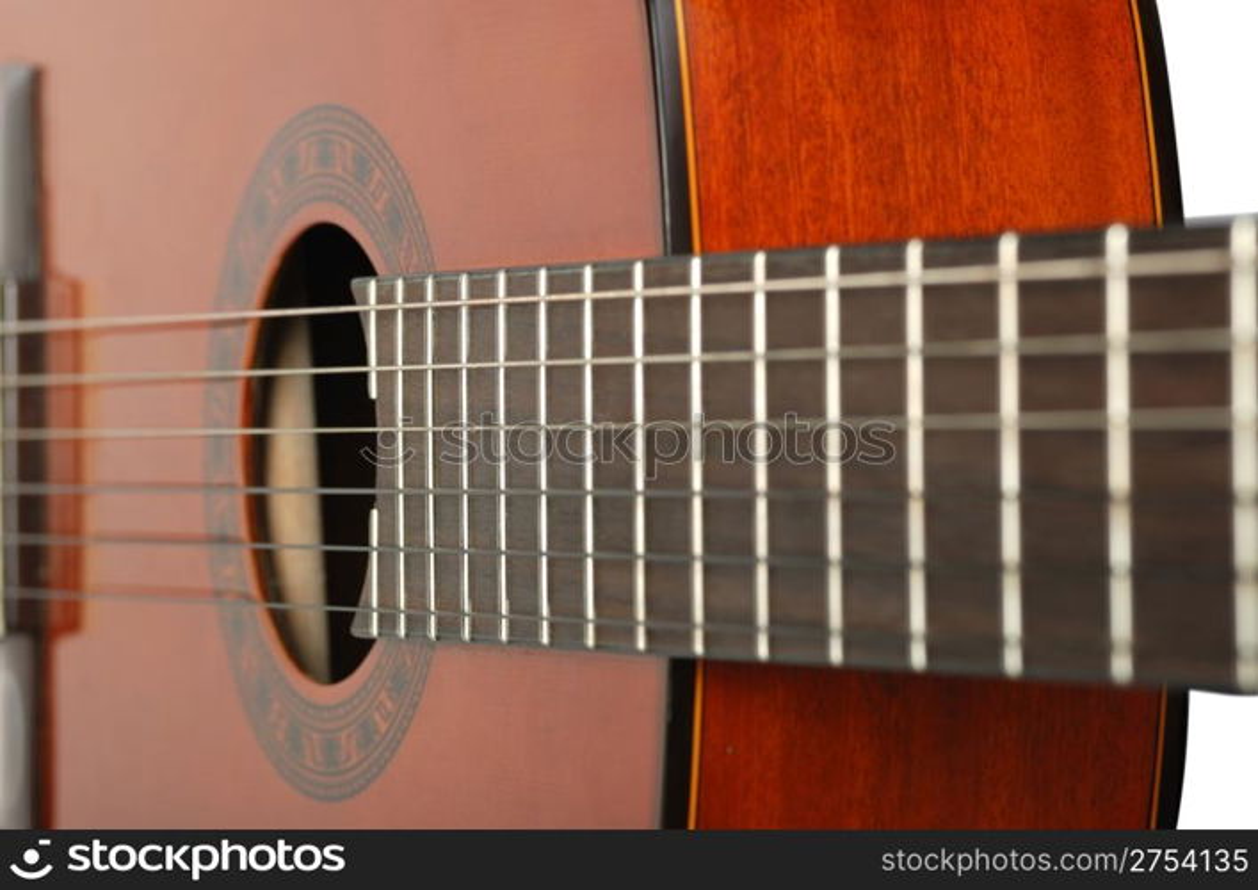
[request] Depth-wise, the sound hole at 314,460 or the fret wire at 1120,451: which comes first? Tell me briefly.
[reply] The fret wire is nearer the lens.
[request] How far do you reckon the point at 451,705 is from the sound hole at 314,460 (cm)? Round it. Tell me briefly.
[reply] Approximately 7 cm.
[request] In this picture, how far from the camera is the point at 451,705 (cm)? Round it. Tell me briefly.
[reply] About 38 cm.
